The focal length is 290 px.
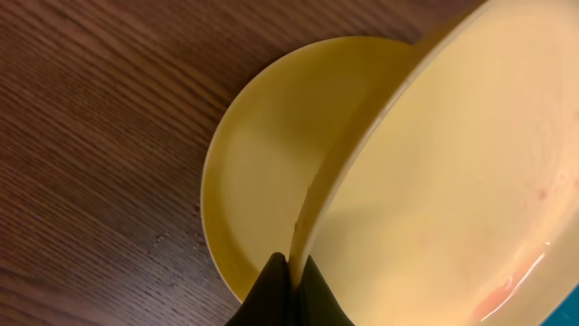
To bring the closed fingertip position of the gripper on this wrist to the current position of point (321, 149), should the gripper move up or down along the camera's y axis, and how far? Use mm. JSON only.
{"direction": "up", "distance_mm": 43}

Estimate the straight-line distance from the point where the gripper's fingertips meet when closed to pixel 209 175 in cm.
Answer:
9.7

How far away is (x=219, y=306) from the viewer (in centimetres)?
19.6

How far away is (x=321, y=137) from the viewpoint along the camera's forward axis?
187 millimetres

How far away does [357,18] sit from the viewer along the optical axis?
0.641ft

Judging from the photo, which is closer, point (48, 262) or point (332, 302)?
point (332, 302)

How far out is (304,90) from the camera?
18.0cm

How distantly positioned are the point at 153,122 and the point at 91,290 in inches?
4.48

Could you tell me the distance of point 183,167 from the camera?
0.187 metres

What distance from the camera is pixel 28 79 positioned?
17.2cm

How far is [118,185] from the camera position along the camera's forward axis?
7.19 inches

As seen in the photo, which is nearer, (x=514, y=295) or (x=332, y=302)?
(x=332, y=302)

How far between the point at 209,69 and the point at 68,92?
0.279 feet

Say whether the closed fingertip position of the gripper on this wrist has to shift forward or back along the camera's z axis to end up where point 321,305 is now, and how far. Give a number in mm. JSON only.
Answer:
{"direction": "back", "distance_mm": 34}

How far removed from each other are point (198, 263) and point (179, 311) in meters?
0.034

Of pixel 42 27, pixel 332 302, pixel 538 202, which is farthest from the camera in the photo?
pixel 42 27

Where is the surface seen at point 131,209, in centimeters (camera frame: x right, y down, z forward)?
(-10.1, 2.9, 18.5)

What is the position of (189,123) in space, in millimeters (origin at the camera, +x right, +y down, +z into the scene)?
(-64, -25, 185)

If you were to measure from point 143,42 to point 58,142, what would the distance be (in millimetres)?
80

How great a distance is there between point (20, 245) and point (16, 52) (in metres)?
0.116

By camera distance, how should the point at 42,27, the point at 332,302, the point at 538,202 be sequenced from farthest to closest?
the point at 42,27
the point at 538,202
the point at 332,302

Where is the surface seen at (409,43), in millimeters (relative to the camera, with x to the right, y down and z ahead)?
(82, -83, 202)

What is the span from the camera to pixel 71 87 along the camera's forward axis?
0.575 ft

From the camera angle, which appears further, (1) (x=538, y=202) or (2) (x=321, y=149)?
(2) (x=321, y=149)

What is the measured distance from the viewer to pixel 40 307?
182 millimetres

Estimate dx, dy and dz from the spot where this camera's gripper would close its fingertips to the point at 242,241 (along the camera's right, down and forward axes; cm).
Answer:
(-2.9, 1.5, 9.0)

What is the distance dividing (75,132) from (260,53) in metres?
0.123
